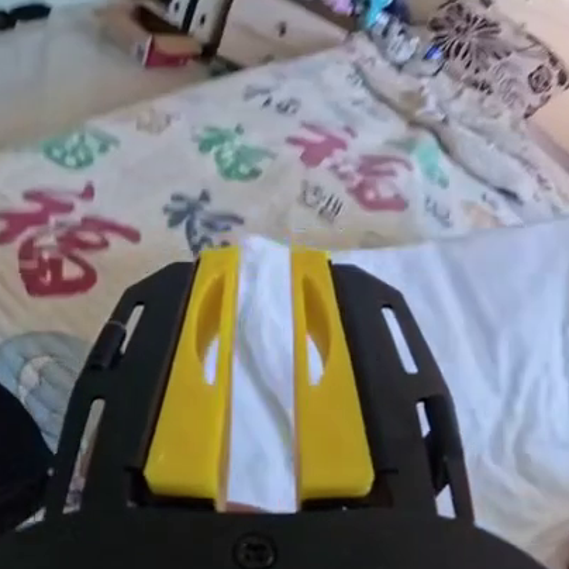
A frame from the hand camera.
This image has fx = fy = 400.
range to point <400, 64>: 103.3 centimetres
further back: point <52, 417> or point <565, 533>: point <565, 533>
lens-to-point <259, 457> distance: 22.8 centimetres
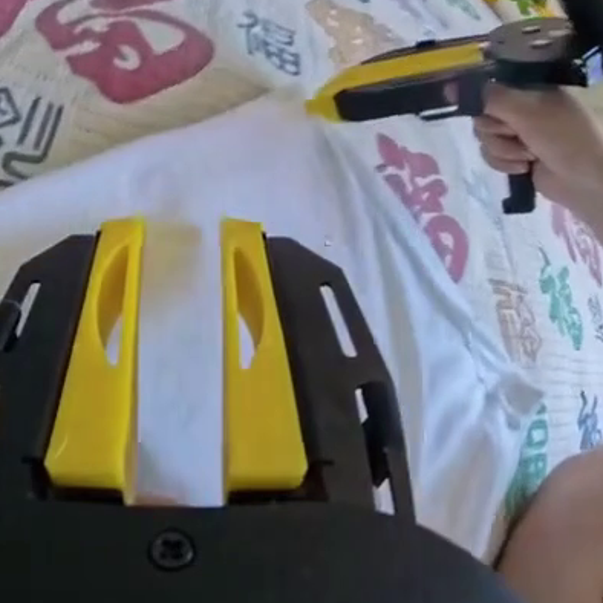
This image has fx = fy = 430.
range to point <432, 363>: 27.1 centimetres
further back: point <499, 458> or point <511, 136>: point <499, 458>
lens-to-point <43, 124> distance: 16.5 centimetres
